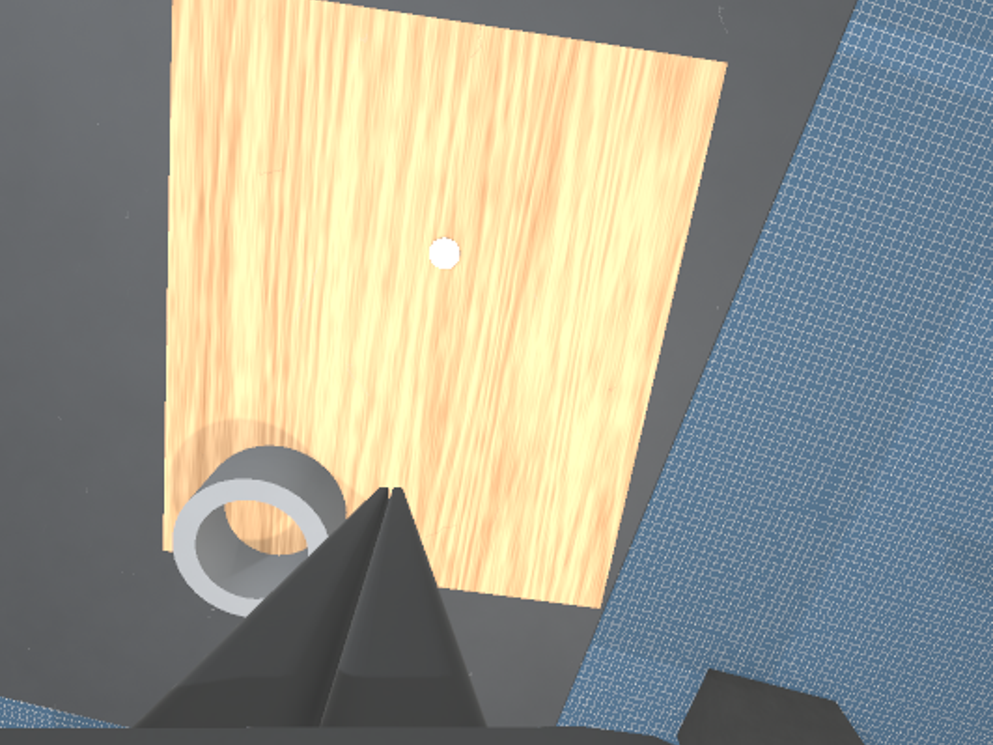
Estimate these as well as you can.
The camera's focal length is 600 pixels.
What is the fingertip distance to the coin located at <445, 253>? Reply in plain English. Straight-line range from the fingertips to the coin located at <445, 253>: 27.5 cm.
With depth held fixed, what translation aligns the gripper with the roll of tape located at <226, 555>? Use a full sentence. To point right at the roll of tape located at <226, 555>, I need to shift 15.5 cm to the left and 18.5 cm down.
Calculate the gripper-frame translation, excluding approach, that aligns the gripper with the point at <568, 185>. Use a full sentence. To face the point at <568, 185> head-on, the hand should translate 8.4 cm to the right and 7.6 cm up.
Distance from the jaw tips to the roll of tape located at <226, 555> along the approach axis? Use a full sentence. Projected onto the approach axis, the distance from the fingertips to the roll of tape located at <226, 555> comes to 27.0 cm.
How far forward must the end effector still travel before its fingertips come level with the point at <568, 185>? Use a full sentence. The gripper's remaining advance to be level with the point at <568, 185> is 27.0 cm.
